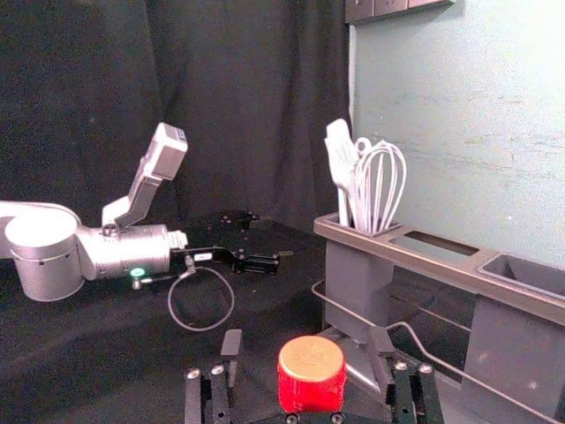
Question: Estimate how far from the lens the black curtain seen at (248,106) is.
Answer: Estimated at 33.9 in.

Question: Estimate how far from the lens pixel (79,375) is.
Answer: Estimated at 15.2 in.

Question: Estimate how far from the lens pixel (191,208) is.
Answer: Estimated at 34.6 in.

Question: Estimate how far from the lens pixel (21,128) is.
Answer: Estimated at 26.3 in.

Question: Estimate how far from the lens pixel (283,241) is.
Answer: Estimated at 28.5 in.

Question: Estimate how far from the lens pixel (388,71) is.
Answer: Estimated at 33.6 in.

